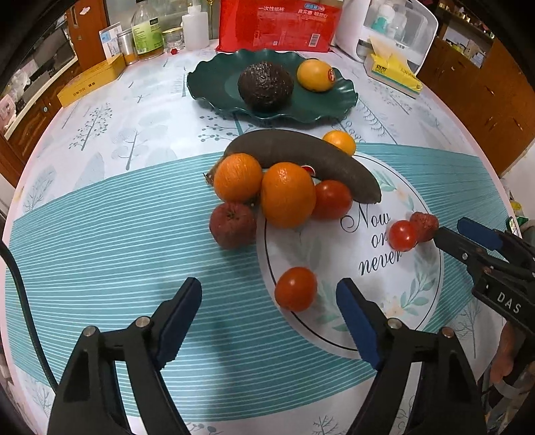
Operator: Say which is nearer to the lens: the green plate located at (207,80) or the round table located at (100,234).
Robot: the round table
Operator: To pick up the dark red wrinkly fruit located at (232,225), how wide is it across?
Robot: 32 millimeters
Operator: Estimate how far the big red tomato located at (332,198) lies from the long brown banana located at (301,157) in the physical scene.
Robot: 45 millimeters
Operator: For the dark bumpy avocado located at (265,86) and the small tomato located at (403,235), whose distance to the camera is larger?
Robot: the dark bumpy avocado
